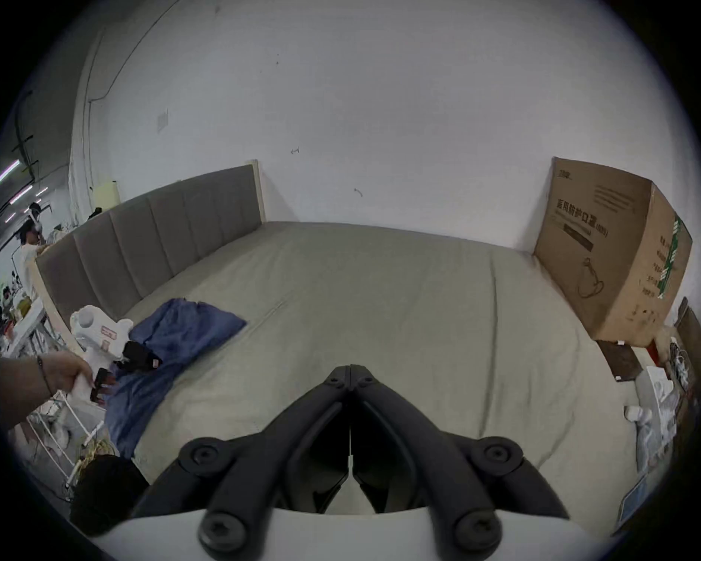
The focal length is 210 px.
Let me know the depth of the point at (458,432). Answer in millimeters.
241 millimeters
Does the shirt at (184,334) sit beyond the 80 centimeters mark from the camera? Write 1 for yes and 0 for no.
0
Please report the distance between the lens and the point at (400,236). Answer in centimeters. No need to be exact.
91 centimeters
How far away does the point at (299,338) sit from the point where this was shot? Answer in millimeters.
421 millimeters
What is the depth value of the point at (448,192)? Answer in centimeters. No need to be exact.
84 centimeters
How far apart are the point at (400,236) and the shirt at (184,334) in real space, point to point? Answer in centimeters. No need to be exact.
87 centimeters
